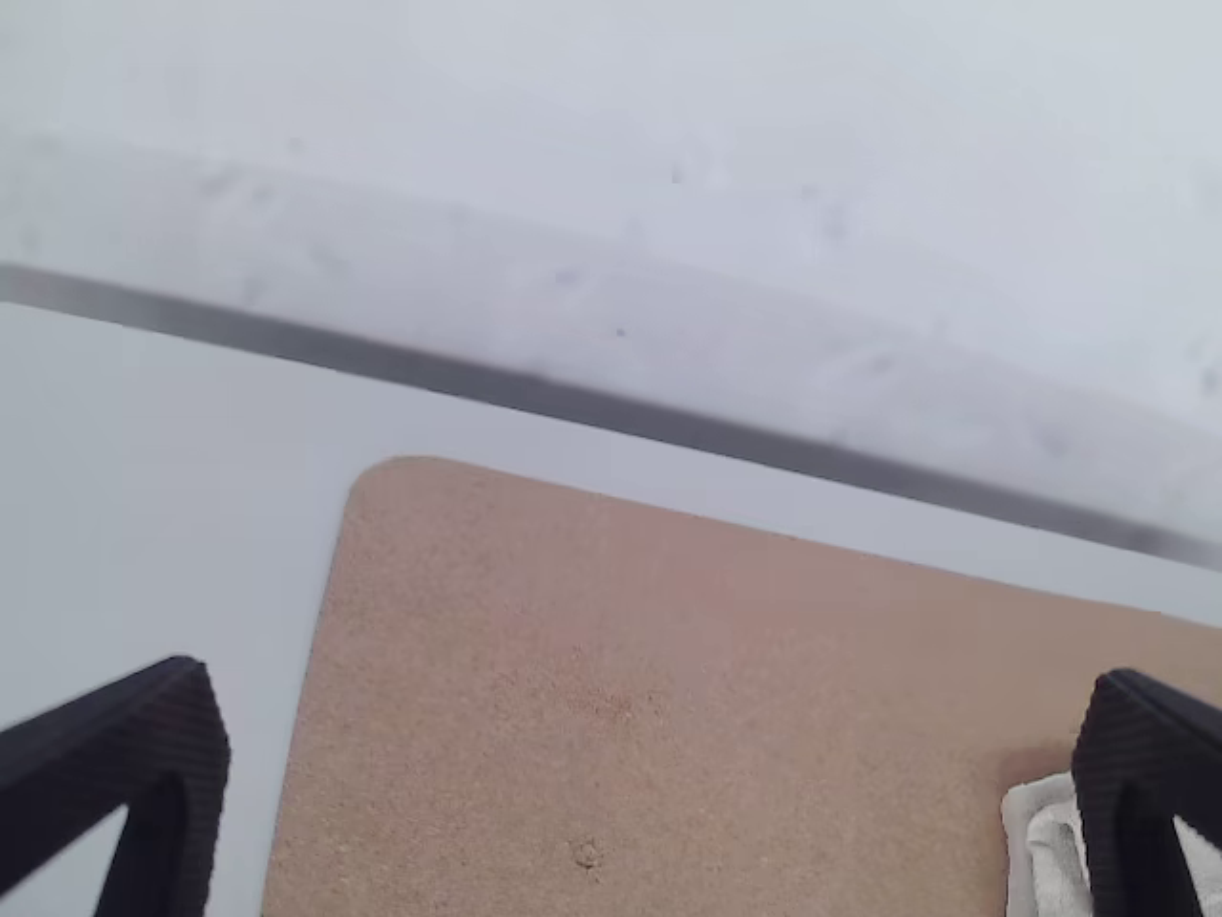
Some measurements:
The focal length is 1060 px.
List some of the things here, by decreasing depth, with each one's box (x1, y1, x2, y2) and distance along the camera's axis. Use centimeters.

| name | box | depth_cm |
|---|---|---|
| brown mat | [265, 460, 1222, 917] | 42.3 |
| white cloth | [1002, 774, 1222, 917] | 41.1 |

